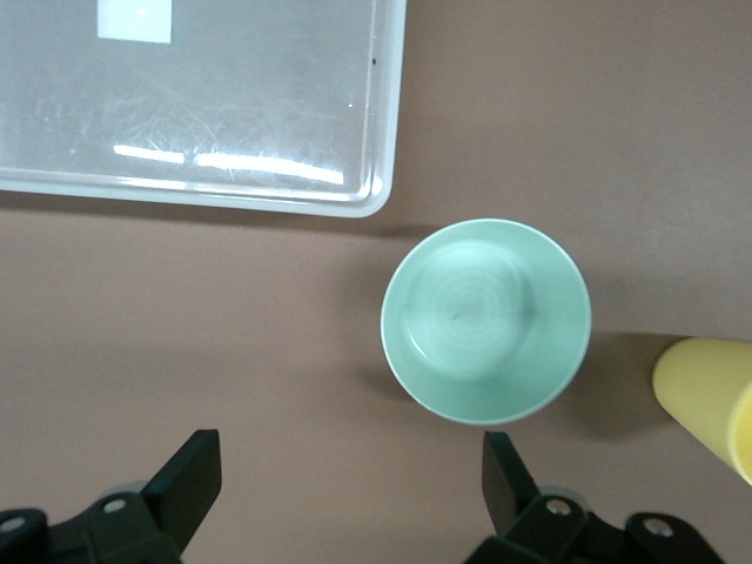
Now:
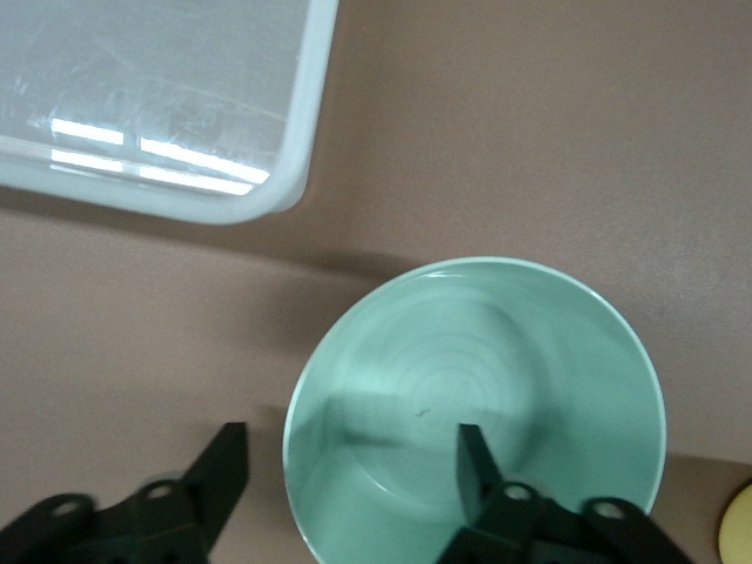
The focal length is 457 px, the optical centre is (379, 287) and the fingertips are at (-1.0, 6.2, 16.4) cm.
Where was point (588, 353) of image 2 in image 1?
[548, 272]
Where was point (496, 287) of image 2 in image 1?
[491, 237]
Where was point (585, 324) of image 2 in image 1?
[543, 255]
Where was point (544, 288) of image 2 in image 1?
[520, 236]
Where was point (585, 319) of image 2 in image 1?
[542, 251]
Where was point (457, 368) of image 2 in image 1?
[473, 288]
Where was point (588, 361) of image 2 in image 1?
[549, 277]
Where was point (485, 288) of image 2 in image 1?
[485, 238]
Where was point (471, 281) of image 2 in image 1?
[475, 235]
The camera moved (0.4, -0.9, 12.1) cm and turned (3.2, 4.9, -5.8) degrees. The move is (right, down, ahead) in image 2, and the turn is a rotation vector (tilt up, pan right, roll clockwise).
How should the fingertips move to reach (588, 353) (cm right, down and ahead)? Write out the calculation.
In image 1: (548, 272)
Lens distortion: small
Without the rotation = (548, 272) rotated by (-3.2, -4.9, 5.8) degrees = (504, 312)
Parallax in x = 504 - 588 = -84 px
Pixels from centre = 504 - 379 = 125 px
Depth = (focal length · move right - pixels from centre · move ahead) / parallax = (457 · 0.4 - 125 · 12.1) / (-84) = (182.8 - 1512.5) / (-84) = -1329.7 / (-84) = 15.8 cm
Right of the camera = (x - centre x) · depth / focal length = (588 - 379) · 15.8 / 457 = 7.2 cm
Down from the camera = (y - centre y) · depth / focal length = (353 - 287) · 15.8 / 457 = 2.3 cm
From the fingertips = (right, down, depth) - fingertips = (7.2, 2.3, 15.8) - (-1.0, 6.2, 16.4) = (8.2, -3.9, -0.6) cm
Between the fingers? no
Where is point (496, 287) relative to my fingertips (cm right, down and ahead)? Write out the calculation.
In image 1: (491, 237)
Lens distortion: small
Without the rotation = (491, 237) rotated by (-3.2, -4.9, 5.8) degrees = (453, 273)
Parallax in x = 453 - 496 = -43 px
Pixels from centre = 453 - 379 = 74 px
Depth = (focal length · move right - pixels from centre · move ahead) / parallax = (457 · 0.4 - 74 · 12.1) / (-43) = (182.8 - 895.4) / (-43) = -712.6 / (-43) = 16.6 cm
Right of the camera = (x - centre x) · depth / focal length = (496 - 379) · 16.6 / 457 = 4.2 cm
Down from the camera = (y - centre y) · depth / focal length = (287 - 287) · 16.6 / 457 = 0.0 cm
From the fingertips = (right, down, depth) - fingertips = (4.2, 0.0, 16.6) - (-1.0, 6.2, 16.4) = (5.2, -6.2, 0.2) cm
Between the fingers? no
